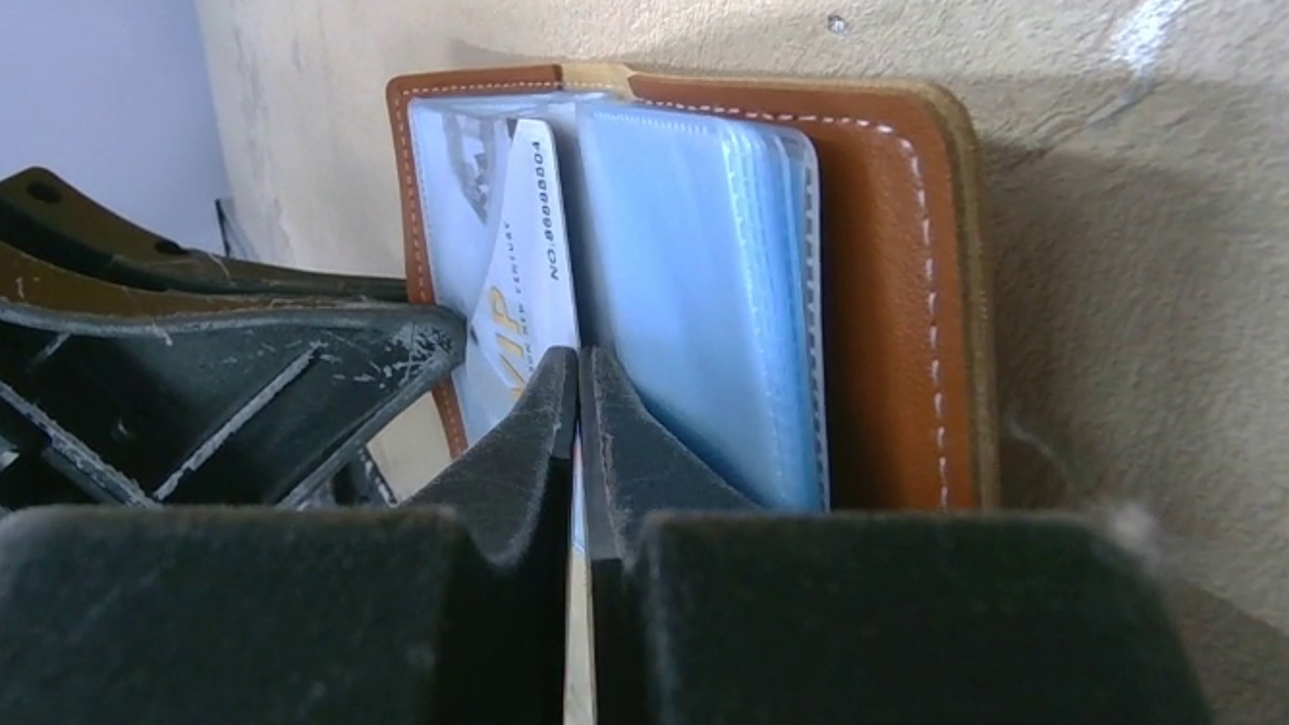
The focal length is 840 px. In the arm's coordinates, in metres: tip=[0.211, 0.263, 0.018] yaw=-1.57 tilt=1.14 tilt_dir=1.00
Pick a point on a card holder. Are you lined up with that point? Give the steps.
Card holder: pixel (886, 128)
Spot straight below the gripper: (625, 349)
Gap right in the picture ≈ 0.061 m
Gap up in the picture ≈ 0.054 m
Picture right, in the arm's axes = (cos(yaw), sin(yaw)) = (cos(-1.57), sin(-1.57)) = (0.001, -1.000)
Picture up, in the arm's axes = (-sin(yaw), cos(yaw)) = (1.000, 0.001)
Move = gap right × picture right + gap up × picture up = 0.061 × (0.001, -1.000) + 0.054 × (1.000, 0.001) = (0.054, -0.061) m
Goal = tip + move = (0.211, 0.263) + (0.054, -0.061) = (0.265, 0.202) m
Distance to move = √(0.054² + (-0.061)²) = 0.081 m
Lined up (within 0.02 m)? 0.081 ≥ 0.02, so no
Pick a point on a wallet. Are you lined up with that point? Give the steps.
Wallet: pixel (846, 157)
Spot straight below the gripper: (625, 349)
Gap right in the picture ≈ 0.056 m
Gap up in the picture ≈ 0.050 m
Picture right, in the arm's axes = (cos(yaw), sin(yaw)) = (cos(-1.57), sin(-1.57)) = (0.001, -1.000)
Picture up, in the arm's axes = (-sin(yaw), cos(yaw)) = (1.000, 0.001)
Move = gap right × picture right + gap up × picture up = 0.056 × (0.001, -1.000) + 0.050 × (1.000, 0.001) = (0.050, -0.056) m
Goal = tip + move = (0.211, 0.263) + (0.050, -0.056) = (0.261, 0.207) m
Distance to move = √(0.050² + (-0.056)²) = 0.075 m
Lined up (within 0.02 m)? 0.075 ≥ 0.02, so no
